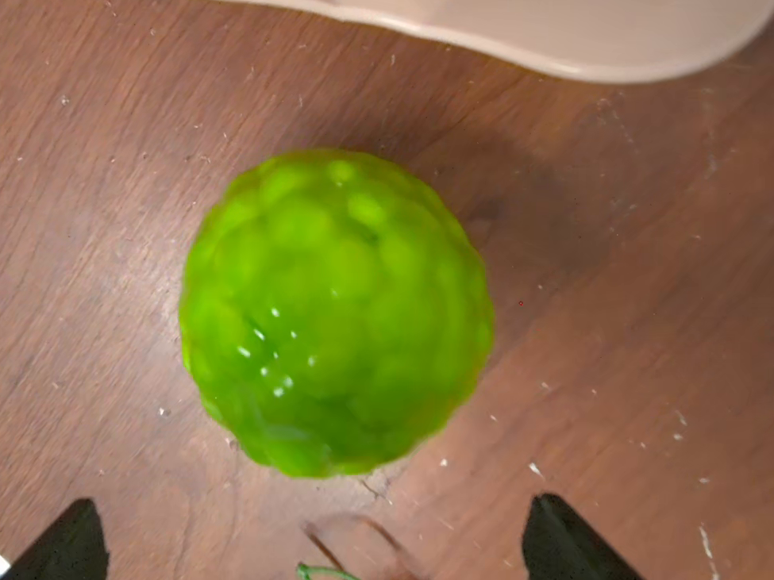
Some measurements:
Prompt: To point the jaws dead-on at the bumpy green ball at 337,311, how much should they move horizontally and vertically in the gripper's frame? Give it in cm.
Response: 0.5 centimeters to the right, then 2.8 centimeters up

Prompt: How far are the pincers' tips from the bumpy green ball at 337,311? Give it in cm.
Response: 3.6 centimeters

